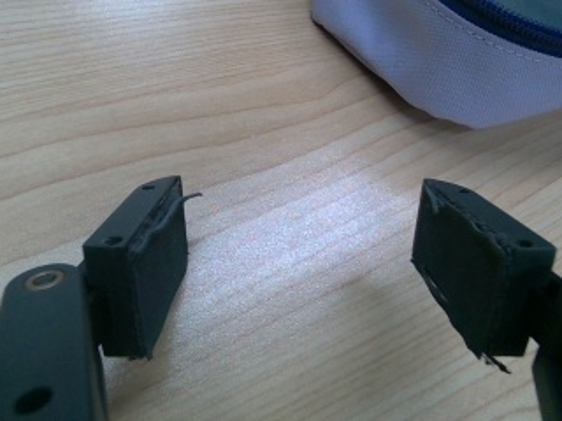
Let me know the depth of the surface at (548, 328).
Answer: 6.8 cm
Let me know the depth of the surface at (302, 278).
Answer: 11.1 cm
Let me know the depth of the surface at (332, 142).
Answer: 13.8 cm
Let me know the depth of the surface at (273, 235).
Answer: 11.5 cm
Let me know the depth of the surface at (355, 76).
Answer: 15.8 cm
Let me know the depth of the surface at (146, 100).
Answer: 12.9 cm
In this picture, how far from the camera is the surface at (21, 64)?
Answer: 12.5 cm
